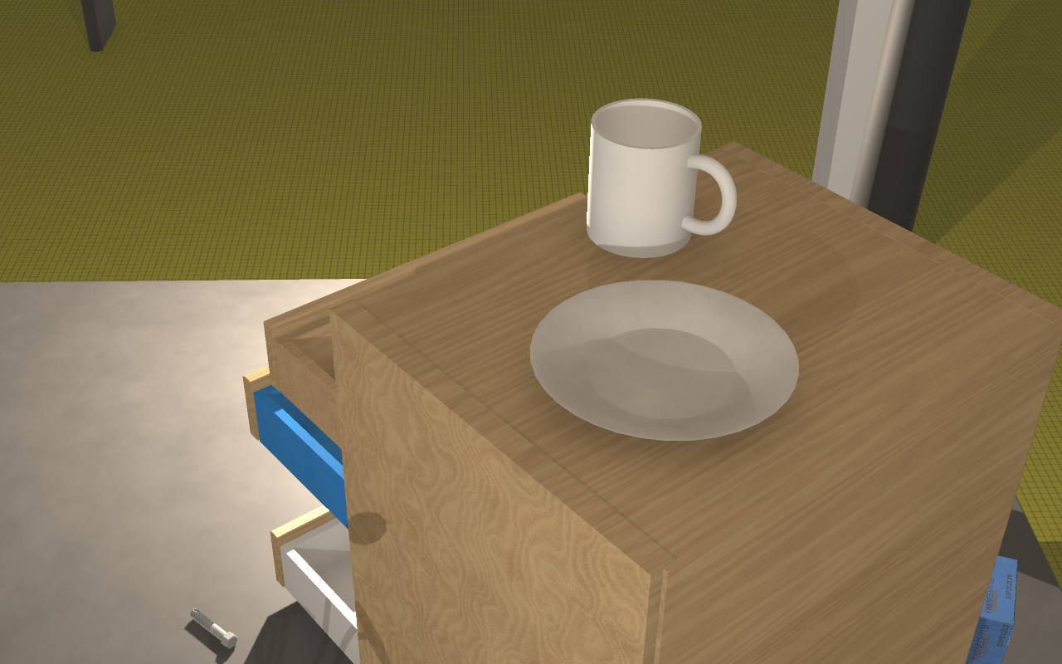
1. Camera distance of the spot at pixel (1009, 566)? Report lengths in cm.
About 114.8 centimeters
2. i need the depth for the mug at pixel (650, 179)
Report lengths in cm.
About 90.8 centimeters
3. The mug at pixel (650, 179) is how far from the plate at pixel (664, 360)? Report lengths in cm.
About 13.6 centimeters
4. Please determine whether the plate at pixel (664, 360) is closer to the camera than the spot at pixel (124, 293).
Yes
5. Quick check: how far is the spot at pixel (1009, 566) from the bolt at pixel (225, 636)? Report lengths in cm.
About 68.4 centimeters
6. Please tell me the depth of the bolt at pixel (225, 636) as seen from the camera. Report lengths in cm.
About 121.8 centimeters
